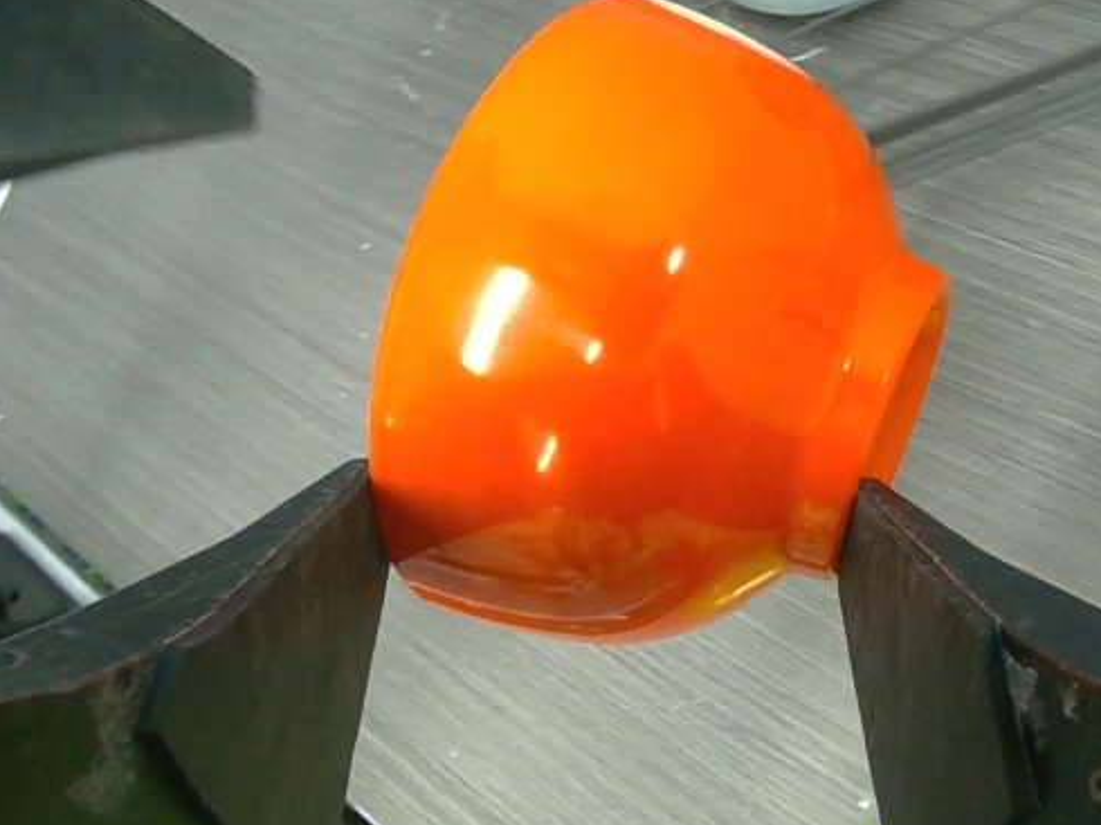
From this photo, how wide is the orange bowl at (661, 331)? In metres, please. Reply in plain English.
To fit around the orange bowl at (661, 331), the fingers should spread 0.079m.
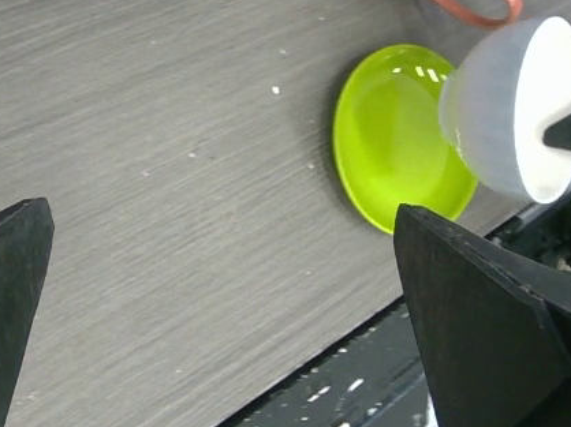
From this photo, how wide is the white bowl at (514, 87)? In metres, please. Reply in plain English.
To fit around the white bowl at (514, 87), the fingers should spread 0.086m.
